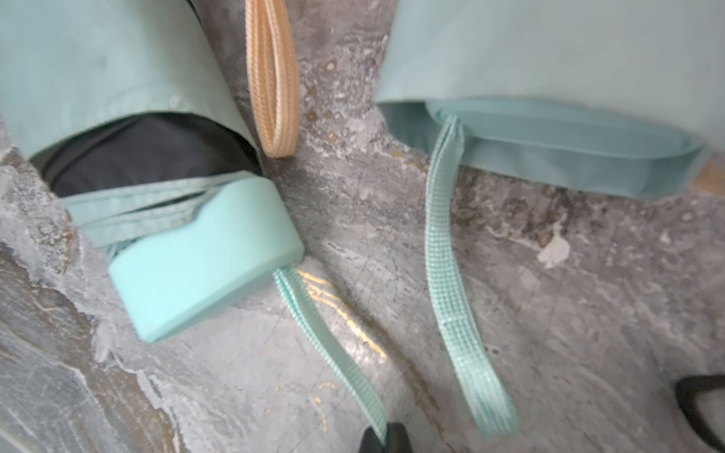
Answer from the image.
Point x=41, y=422 and the mint umbrella @ x=93, y=44: which is further from the camera?
Answer: Point x=41, y=422.
Now find how far point x=32, y=286 is from the mint umbrella @ x=93, y=44. Say it as you would aloud.
Answer: Four inches.
Of point x=51, y=283 and point x=288, y=49, which one is farther from the camera?
Answer: Point x=51, y=283.
Tell me how far into the scene point x=707, y=255 sits, measured from the camera. Say it as you would aloud.
Answer: Three inches.
